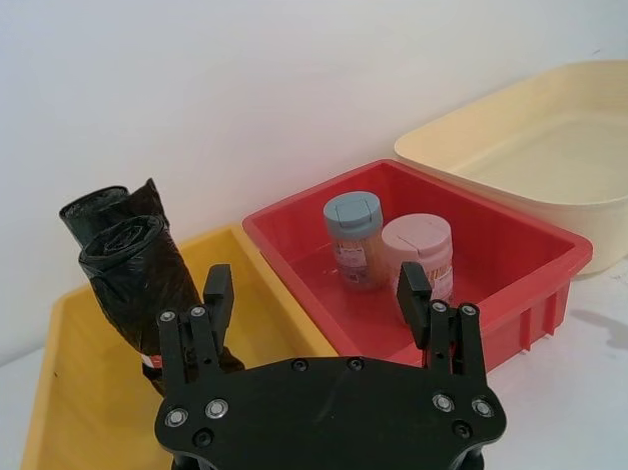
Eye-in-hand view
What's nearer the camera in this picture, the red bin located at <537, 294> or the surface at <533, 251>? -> the red bin located at <537, 294>
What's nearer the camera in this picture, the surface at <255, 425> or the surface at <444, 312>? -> the surface at <255, 425>
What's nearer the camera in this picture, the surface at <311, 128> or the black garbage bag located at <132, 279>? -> the black garbage bag located at <132, 279>
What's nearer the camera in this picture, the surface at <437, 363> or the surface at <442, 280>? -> the surface at <437, 363>
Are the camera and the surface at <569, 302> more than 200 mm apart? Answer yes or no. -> yes
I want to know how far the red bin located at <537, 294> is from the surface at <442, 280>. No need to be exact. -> approximately 59 mm
